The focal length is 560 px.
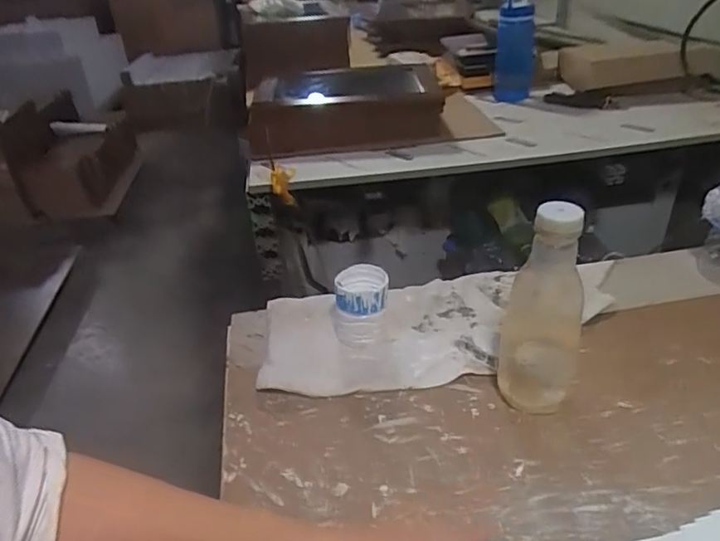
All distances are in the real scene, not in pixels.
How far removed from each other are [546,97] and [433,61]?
61.9cm

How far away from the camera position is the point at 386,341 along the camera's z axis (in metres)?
0.71

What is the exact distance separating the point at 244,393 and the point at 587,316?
1.474 ft

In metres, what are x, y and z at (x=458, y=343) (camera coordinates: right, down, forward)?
(0.123, 0.092, 0.694)

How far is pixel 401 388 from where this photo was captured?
638 mm

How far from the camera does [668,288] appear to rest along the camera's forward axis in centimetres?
77.8

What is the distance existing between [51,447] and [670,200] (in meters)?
1.83

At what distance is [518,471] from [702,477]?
0.17 m

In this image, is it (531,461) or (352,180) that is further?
(352,180)

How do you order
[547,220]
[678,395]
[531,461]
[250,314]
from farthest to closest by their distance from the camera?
[250,314] → [678,395] → [531,461] → [547,220]

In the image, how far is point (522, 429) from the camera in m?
0.58

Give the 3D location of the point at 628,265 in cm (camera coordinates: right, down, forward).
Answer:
(40.4, -0.8, 83.7)

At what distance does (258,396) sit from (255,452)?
0.09 m

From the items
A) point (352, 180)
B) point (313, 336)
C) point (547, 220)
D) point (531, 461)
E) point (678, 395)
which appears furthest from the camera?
point (352, 180)

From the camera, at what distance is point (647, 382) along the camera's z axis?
63.0 centimetres

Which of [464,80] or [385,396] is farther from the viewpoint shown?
[464,80]

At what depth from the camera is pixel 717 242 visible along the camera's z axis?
809 mm

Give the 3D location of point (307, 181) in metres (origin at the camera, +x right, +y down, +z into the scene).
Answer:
(-0.123, -0.207, 1.292)

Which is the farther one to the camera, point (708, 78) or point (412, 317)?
point (708, 78)

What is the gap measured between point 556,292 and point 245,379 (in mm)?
378

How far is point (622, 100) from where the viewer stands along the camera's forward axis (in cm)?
164.3

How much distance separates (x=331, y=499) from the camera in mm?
525

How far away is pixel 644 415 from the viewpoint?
588 mm
